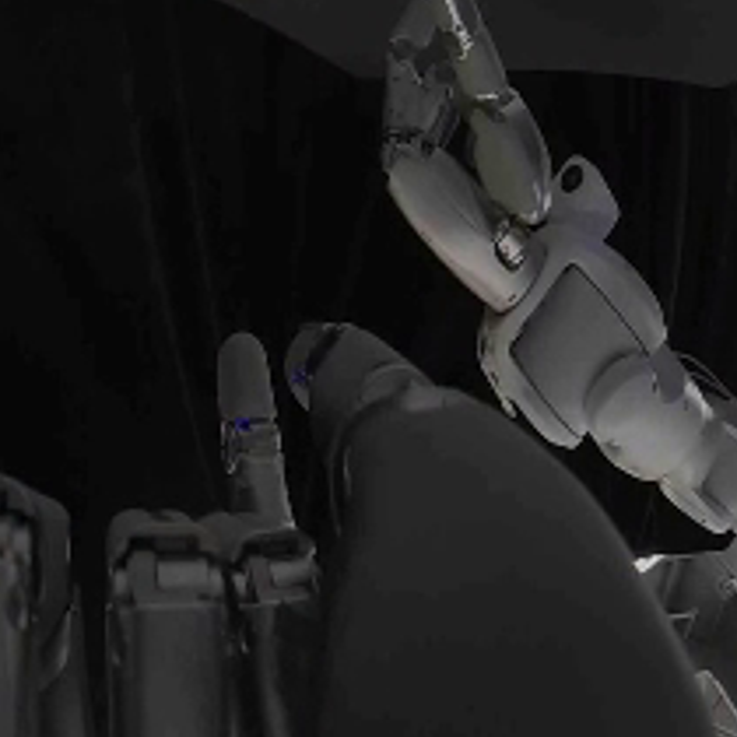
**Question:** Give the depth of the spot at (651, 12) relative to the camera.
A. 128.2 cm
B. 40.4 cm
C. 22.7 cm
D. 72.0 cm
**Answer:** B

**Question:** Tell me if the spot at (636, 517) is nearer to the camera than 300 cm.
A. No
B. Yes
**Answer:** B

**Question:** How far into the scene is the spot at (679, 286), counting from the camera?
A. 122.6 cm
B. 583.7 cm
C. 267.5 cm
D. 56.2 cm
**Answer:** A

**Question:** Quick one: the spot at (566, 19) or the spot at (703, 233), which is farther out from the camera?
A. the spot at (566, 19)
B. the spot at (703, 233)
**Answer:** B

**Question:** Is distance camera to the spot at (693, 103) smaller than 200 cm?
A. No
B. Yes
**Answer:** B

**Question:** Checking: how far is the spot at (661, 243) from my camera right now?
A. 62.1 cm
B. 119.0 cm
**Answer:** B

